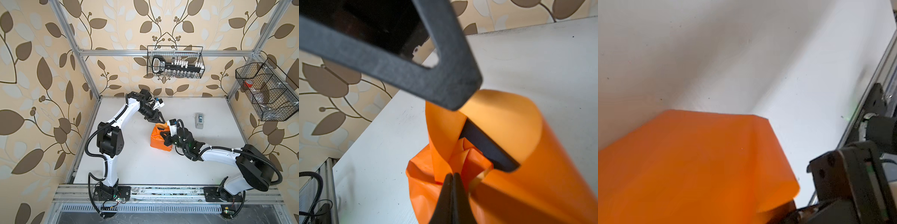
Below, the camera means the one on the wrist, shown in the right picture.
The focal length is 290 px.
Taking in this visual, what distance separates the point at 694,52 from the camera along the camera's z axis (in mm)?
290

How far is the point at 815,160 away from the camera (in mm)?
194

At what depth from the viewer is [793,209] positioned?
170mm

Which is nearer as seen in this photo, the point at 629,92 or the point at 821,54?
the point at 629,92

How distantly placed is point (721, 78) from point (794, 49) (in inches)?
5.24

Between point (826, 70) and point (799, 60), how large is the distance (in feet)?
0.233

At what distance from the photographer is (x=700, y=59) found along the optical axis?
297 mm

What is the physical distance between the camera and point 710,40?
0.303 meters

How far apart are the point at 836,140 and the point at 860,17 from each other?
8.51 inches

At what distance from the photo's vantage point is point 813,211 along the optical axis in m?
0.162

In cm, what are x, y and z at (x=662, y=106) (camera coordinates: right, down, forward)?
(-7.9, -0.5, 27.3)

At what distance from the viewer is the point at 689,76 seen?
0.290 m

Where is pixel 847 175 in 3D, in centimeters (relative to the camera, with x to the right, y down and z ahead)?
(5.6, 3.3, 16.1)

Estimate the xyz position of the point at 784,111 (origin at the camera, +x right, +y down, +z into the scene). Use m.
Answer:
(0.051, -0.002, 0.394)

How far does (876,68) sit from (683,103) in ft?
1.466

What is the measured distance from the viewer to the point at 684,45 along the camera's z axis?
0.925 feet

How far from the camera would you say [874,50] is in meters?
0.566

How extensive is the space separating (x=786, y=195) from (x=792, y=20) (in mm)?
286

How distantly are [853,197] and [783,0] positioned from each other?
284mm
